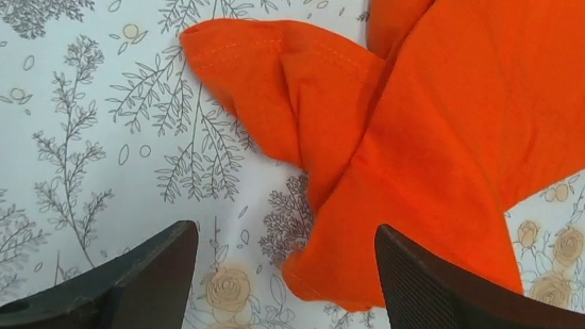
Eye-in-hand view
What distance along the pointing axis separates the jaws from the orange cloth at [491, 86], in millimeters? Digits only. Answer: 112
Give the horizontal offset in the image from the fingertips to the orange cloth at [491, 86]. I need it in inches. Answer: right by 4.6
